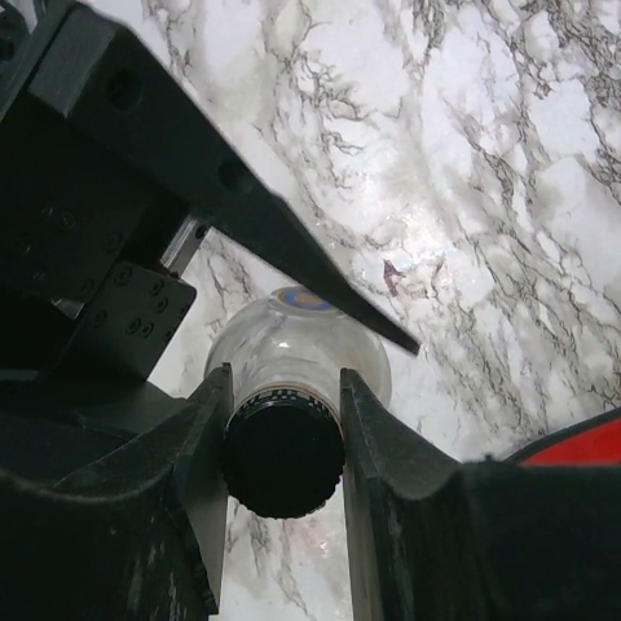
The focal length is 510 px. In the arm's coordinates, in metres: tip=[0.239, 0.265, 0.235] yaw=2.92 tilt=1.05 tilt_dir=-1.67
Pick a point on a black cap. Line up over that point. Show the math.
Black cap: at (282, 456)
Spot straight below the gripper: (292, 380)
Offset right in the image: about 0.006 m
Offset up in the image: about -0.018 m
Image right, in the arm's axes = (cos(yaw), sin(yaw)) = (cos(2.92), sin(2.92)) = (-0.976, 0.220)
Image up, in the arm's axes = (-sin(yaw), cos(yaw)) = (-0.220, -0.976)
Move = offset right * image right + offset up * image up = 0.006 * (-0.976, 0.220) + (-0.018) * (-0.220, -0.976) = (-0.002, 0.019) m
Goal = tip + move = (0.239, 0.265) + (-0.002, 0.019) = (0.237, 0.284) m
Distance to move = sqrt((-0.002)^2 + 0.019^2) = 0.019 m
Lined up already (within 0.02 m)? 0.019 < 0.02, so yes
